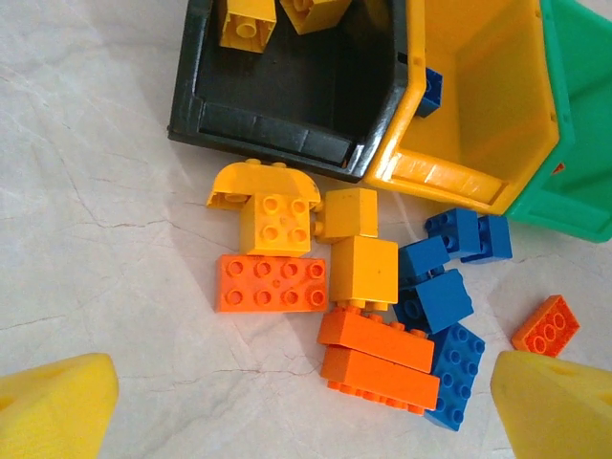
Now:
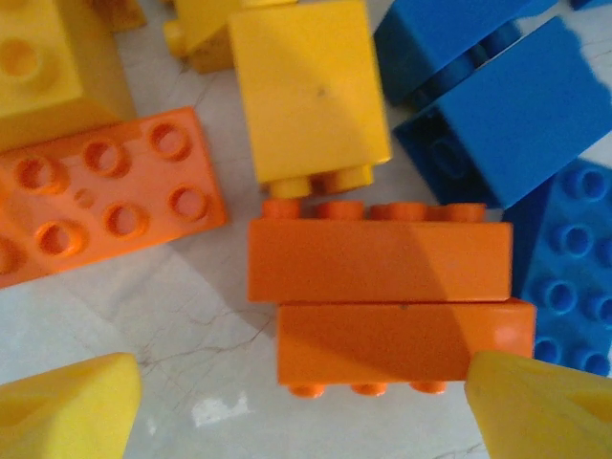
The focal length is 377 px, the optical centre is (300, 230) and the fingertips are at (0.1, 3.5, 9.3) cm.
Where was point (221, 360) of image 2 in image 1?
[293, 379]
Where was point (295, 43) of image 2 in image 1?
[373, 252]
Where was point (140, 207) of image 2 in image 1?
[296, 293]
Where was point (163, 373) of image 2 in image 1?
[265, 379]
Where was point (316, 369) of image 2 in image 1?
[355, 379]
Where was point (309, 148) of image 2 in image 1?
[370, 291]
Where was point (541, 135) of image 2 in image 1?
[447, 309]
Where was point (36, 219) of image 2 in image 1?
[256, 286]
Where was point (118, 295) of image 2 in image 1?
[255, 332]
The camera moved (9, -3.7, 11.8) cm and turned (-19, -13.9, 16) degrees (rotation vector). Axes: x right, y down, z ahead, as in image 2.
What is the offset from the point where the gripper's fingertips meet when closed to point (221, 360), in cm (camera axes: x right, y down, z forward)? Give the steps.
Match in image 1: (293, 379)
Lens distortion: small
Without the rotation = (293, 379) rotated by (19, 13.9, -16) degrees = (406, 234)
Parallax in x = 406 - 221 = 185 px
Pixels from centre = 406 - 300 = 106 px
Depth = (focal length * move right - pixels from centre * move ahead) / parallax = (377 * 9 - 106 * 11.8) / 185 = (3393 - 1250.8) / 185 = 2142.2 / 185 = 11.6 cm
Right of the camera = (x - centre x) * depth / focal length = (221 - 300) * 11.6 / 377 = -2.4 cm
Down from the camera = (y - centre y) * depth / focal length = (360 - 230) * 11.6 / 377 = 4.0 cm
Offset = (right, down, depth) - fingertips = (-2.4, 4.0, 11.6) - (0.1, 3.5, 9.3) = (-2.5, 0.5, 2.3) cm
Would the fingertips close on that exact spot? no
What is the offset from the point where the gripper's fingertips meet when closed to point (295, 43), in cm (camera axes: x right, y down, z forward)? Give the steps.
Match in image 1: (373, 252)
Lens distortion: small
Without the rotation = (373, 252) rotated by (19, 13.9, -16) degrees = (465, 83)
Parallax in x = 465 - 295 = 170 px
Pixels from centre = 465 - 300 = 165 px
Depth = (focal length * move right - pixels from centre * move ahead) / parallax = (377 * 9 - 165 * 11.8) / 170 = (3393 - 1947) / 170 = 1446 / 170 = 8.5 cm
Right of the camera = (x - centre x) * depth / focal length = (295 - 300) * 8.5 / 377 = -0.1 cm
Down from the camera = (y - centre y) * depth / focal length = (43 - 230) * 8.5 / 377 = -4.2 cm
Offset = (right, down, depth) - fingertips = (-0.1, -4.2, 8.5) - (0.1, 3.5, 9.3) = (-0.2, -7.7, -0.8) cm
Would the fingertips close on that exact spot? no
